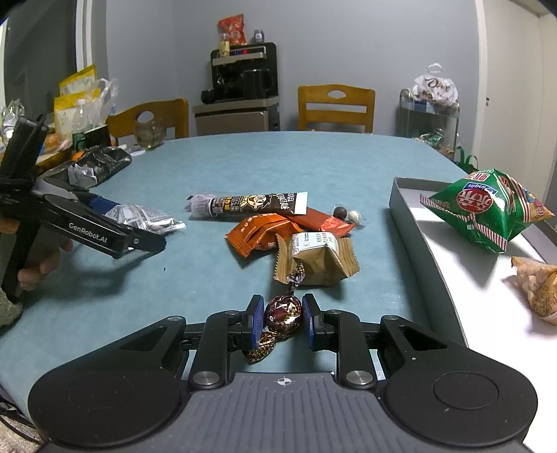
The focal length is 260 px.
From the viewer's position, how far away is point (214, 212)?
285 mm

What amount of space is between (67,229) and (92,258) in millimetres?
112

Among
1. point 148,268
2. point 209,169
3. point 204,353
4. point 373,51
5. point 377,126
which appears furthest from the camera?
point 377,126

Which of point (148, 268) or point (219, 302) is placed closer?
point (219, 302)

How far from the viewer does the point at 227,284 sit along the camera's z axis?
0.204m

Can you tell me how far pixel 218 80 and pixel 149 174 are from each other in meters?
1.241

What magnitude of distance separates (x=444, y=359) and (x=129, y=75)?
5.316 ft

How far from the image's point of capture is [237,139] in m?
0.667

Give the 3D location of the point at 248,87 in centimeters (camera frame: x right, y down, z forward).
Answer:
(-20.2, -86.0, 127.7)

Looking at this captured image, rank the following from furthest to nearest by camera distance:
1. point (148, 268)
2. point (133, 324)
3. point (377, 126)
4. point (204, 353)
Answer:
point (377, 126) → point (148, 268) → point (133, 324) → point (204, 353)

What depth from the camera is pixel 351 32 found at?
1123 millimetres

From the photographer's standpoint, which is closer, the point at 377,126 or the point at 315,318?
the point at 315,318

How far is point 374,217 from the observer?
281 millimetres

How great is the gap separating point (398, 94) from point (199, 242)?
1562 mm

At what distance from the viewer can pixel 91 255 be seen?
0.245 meters

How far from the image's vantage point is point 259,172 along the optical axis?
16.51 inches

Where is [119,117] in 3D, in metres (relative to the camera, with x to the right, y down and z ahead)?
(-0.666, -0.498, 0.810)

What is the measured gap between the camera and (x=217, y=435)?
0.040m

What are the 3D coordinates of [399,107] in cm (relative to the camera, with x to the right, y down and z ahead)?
(70.2, -81.5, 132.5)

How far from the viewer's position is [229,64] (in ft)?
4.217

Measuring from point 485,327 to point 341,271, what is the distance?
0.121 m

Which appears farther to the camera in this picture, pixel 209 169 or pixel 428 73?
pixel 428 73

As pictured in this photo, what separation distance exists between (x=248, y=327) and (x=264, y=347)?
0.048 meters
